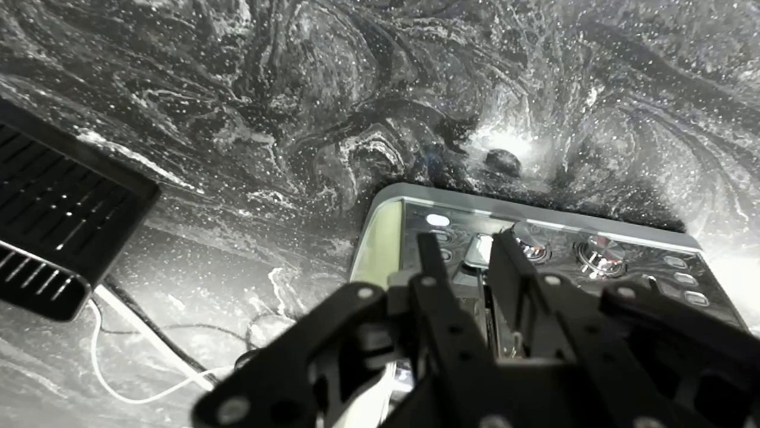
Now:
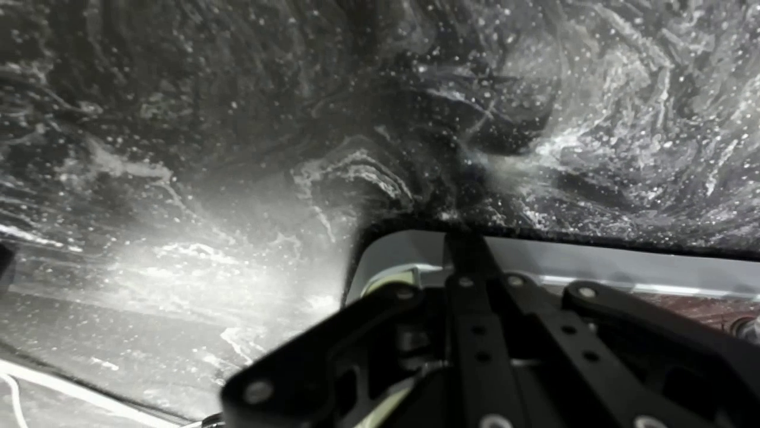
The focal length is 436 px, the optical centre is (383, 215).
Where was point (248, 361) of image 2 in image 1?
[280, 305]
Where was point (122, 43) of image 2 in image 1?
[274, 68]
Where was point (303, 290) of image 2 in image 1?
[331, 234]
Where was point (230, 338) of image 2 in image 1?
[274, 278]
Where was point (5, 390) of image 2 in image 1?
[87, 331]
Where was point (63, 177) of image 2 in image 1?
[215, 140]
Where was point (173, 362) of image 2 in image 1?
[226, 303]
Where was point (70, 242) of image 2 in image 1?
[199, 186]
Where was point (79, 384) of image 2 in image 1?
[147, 326]
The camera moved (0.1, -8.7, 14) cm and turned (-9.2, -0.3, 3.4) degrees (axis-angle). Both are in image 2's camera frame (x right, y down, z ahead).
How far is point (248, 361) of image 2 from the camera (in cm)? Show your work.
Match in image 1: (280, 305)
Lens distortion: small
Without the rotation = (280, 305) rotated by (9.2, 0.3, -3.4) degrees = (288, 239)
Shift in y = 239 − 361 = -122 px
Pixels from centre = 239 − 215 = 24 px
Depth = (focal length × move down − pixels from centre × move ahead) / shift = (436 × (-8.7) − 24 × 14) / (-122) = (-3793.2 − 336) / (-122) = -4129.2 / (-122) = 33.8 cm
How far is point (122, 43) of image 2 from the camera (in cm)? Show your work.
Match in image 1: (274, 68)
Lens distortion: small
Without the rotation = (274, 68) rotated by (9.2, 0.3, -3.4) degrees = (258, -7)
Shift in x = 258 − 122 = 136 px
Pixels from centre = 258 − 383 = -125 px
Depth = (focal length × move right − pixels from centre × move ahead) / shift = (436 × 0.1 − (-125) × 14) / 136 = (43.6 − (-1750)) / 136 = 1793.6 / 136 = 13.2 cm
